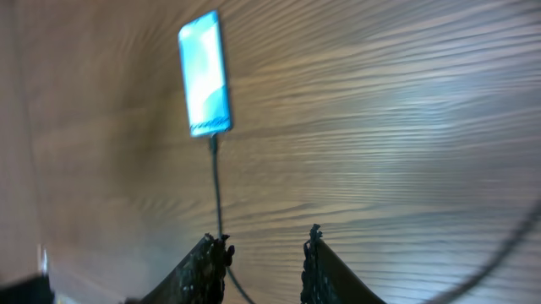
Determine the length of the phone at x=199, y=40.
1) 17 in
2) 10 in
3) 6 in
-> 3)
